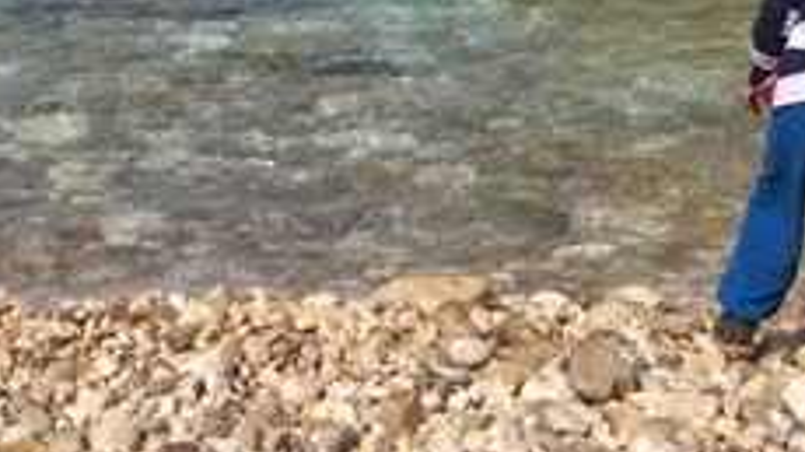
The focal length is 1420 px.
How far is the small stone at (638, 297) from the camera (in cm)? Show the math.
Endpoints: (611, 290), (661, 303)
Actual size ≈ 21.5 cm
Size in pixels = √((661 − 611)² + (303 − 290)²) = 52 px
Depth = focal length × actual size ÷ size in pixels = 1420 × 21.5 ÷ 52 = 587.1 cm
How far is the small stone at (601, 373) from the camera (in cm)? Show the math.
Endpoints: (565, 370), (637, 370)
Actual size ≈ 23.6 cm
Size in pixels = 637 − 565 = 72 px
Depth = focal length × actual size ÷ size in pixels = 1420 × 23.6 ÷ 72 = 465.4 cm
